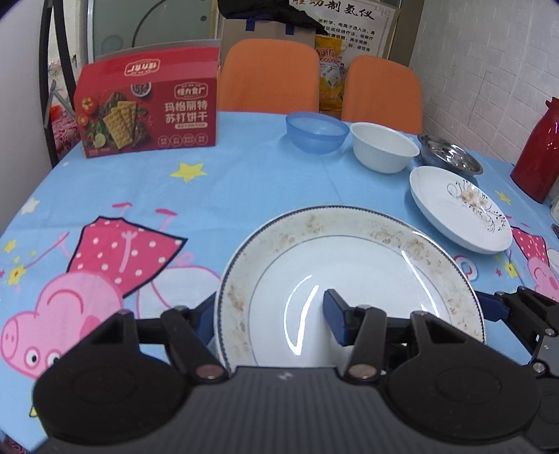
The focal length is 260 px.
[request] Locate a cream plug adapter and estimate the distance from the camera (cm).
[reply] I can't tell, because I don't see any cream plug adapter.
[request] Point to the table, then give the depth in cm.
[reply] x=244, y=182, 30.6 cm
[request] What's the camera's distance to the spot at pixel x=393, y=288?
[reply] 17.0 cm from the camera.
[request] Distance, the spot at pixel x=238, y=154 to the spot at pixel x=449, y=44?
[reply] ~117.8 cm
